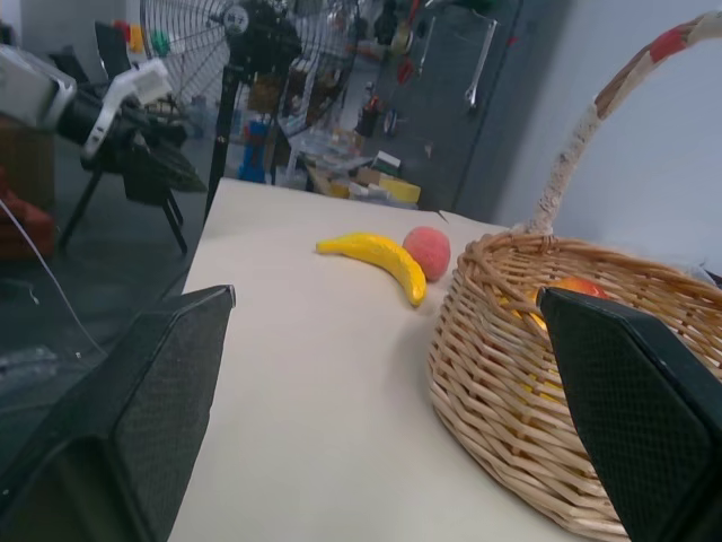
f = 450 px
- Where along the depth axis is the spot at pixel 685,43, counting from the camera? Use meters. Roughly is fine.
= 0.24
- Determine the distance from the spot at pixel 454,496 to the spot at pixel 685,43. Use meters. Roughly is fine.
= 0.27
- What distance separates the spot at pixel 474,328 from the camera? Use meters. Roughly is fine.
= 0.25
- depth from camera for the spot at pixel 580,287
Use meters. Roughly is fine.
= 0.30
- what is distance of the spot at pixel 97,154 to the camera
Use meters. Roughly is fine.
= 0.40
- How far does the spot at pixel 454,496 lie from the point of view of this shot? Use meters. Roughly is fine.
= 0.23
- Could you estimate how far the spot at pixel 696,378 is from the camera? Use meters. Roughly is fine.
= 0.06
